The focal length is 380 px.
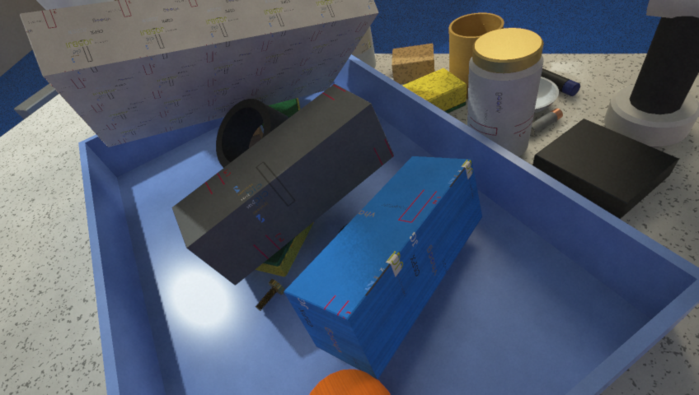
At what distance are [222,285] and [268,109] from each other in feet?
0.72

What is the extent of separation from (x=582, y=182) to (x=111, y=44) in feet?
1.51

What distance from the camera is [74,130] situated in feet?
2.44

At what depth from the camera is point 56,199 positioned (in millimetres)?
602

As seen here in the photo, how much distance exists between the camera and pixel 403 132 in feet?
1.74

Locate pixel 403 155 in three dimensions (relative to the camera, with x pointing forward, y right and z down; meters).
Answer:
(0.507, 0.071, -0.056)

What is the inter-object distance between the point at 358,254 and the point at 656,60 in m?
0.37

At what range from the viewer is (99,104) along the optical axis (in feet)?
1.24

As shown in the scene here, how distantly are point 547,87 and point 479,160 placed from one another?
202 millimetres

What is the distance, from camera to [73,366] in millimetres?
398

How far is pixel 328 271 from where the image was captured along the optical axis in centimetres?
28.8

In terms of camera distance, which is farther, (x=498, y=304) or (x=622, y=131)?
(x=622, y=131)

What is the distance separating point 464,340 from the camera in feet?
1.10

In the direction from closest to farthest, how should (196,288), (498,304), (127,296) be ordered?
1. (498,304)
2. (127,296)
3. (196,288)

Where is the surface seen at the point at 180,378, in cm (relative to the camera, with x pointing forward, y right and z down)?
(36.2, -15.9, 17.2)

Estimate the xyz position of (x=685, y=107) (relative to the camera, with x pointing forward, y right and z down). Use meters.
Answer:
(0.420, 0.368, -0.099)

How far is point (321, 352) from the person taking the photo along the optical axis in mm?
352

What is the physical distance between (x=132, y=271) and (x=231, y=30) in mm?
295

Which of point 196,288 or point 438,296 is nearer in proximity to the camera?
point 438,296

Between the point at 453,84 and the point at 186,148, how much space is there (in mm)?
424

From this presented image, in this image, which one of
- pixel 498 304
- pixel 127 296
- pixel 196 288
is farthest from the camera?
pixel 196 288

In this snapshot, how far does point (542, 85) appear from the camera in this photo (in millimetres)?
526
